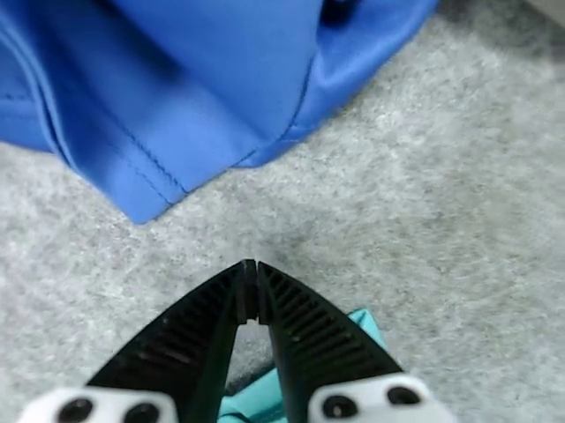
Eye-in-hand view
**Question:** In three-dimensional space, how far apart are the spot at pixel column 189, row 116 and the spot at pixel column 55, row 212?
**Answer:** Around 5.7 cm.

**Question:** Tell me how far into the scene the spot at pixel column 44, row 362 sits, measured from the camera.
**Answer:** The depth is 15.4 cm.

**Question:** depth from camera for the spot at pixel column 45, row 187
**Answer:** Roughly 12.8 cm.

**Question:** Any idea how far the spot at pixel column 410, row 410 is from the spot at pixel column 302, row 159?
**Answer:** I get 7.6 cm.

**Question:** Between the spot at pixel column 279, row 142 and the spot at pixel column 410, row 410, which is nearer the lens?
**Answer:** The spot at pixel column 410, row 410.

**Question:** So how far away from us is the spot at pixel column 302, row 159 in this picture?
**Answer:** That's 12.6 cm.

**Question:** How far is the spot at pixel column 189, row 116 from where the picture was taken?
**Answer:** It's 11.4 cm away.

